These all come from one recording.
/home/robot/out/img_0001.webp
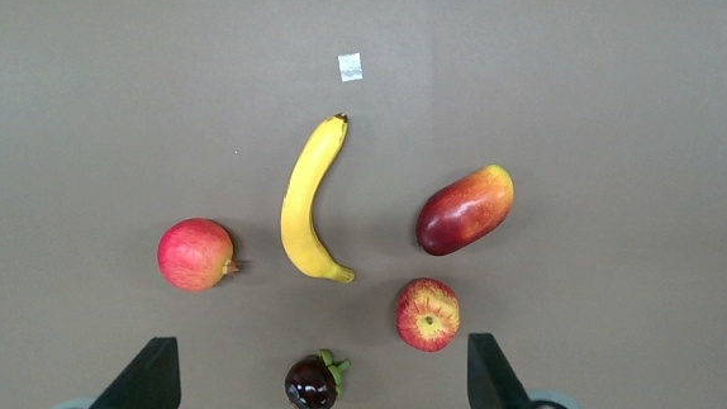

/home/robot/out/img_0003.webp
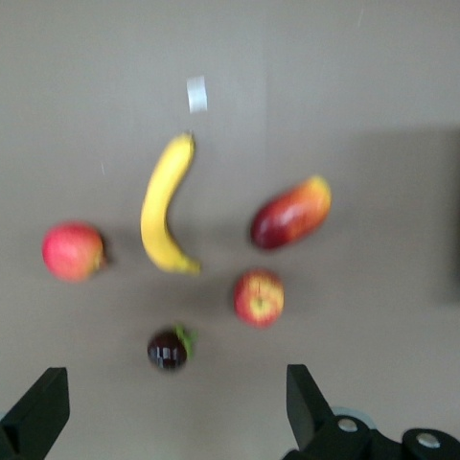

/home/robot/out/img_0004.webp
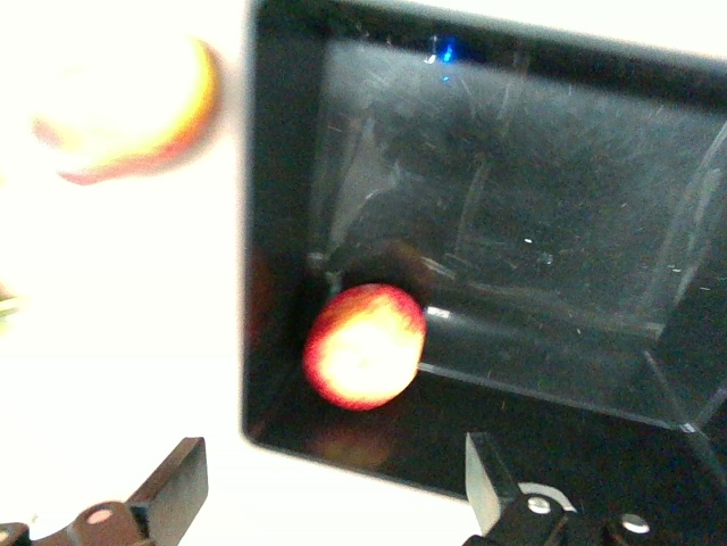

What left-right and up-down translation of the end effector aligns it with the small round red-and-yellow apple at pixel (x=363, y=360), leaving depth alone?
right by 0.3 in, up by 0.1 in
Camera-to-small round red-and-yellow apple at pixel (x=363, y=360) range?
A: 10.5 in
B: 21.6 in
A: 10.5 in
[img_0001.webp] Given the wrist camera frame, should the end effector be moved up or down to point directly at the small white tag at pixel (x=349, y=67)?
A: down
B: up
B: up
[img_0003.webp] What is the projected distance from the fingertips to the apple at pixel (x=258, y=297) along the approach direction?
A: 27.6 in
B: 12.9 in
B: 12.9 in
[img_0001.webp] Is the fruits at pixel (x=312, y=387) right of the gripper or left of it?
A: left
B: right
A: left
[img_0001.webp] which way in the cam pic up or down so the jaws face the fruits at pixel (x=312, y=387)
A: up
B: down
B: down
